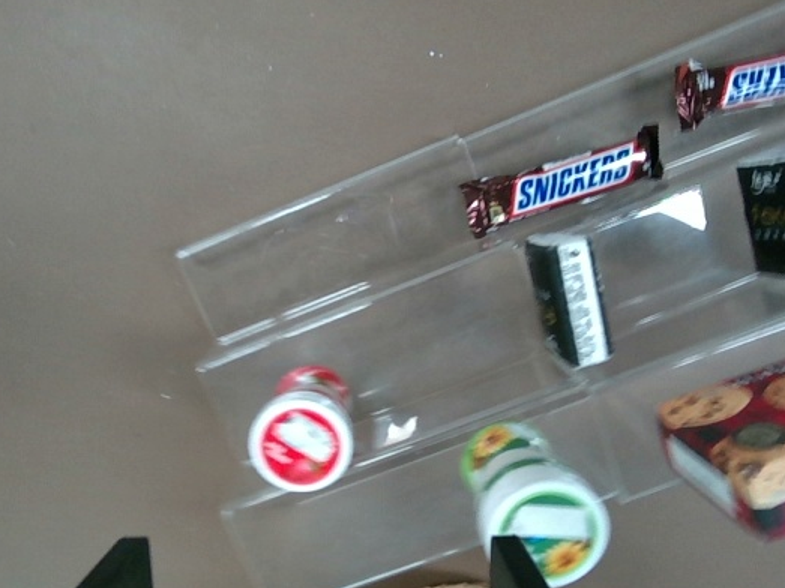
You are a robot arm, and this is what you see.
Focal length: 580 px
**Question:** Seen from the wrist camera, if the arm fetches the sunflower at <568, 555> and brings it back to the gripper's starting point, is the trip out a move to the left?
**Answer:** No.

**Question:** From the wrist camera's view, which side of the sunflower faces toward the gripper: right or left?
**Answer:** Left.

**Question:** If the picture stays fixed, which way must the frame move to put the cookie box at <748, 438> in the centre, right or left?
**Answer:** Right.

